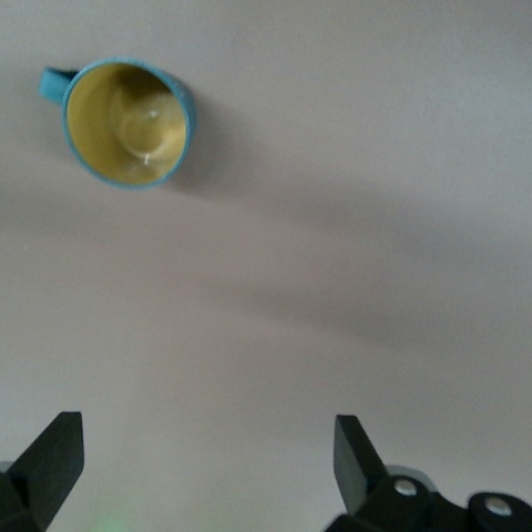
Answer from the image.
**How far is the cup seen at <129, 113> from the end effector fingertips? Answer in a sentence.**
Measured at the fingertips, my distance to the cup seen at <129, 113> is 28.6 centimeters.

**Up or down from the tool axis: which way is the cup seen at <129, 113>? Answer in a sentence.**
In the end effector's frame, the vertical direction toward the cup seen at <129, 113> is up.

